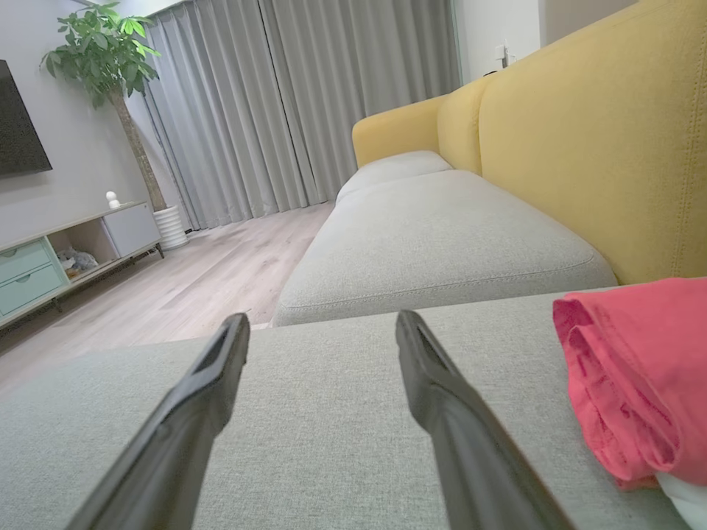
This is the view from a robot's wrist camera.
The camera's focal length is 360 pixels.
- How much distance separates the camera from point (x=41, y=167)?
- 223 centimeters
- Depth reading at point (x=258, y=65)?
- 340 centimeters
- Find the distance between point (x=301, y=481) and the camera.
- 22 centimeters
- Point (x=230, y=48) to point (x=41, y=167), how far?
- 198 centimeters
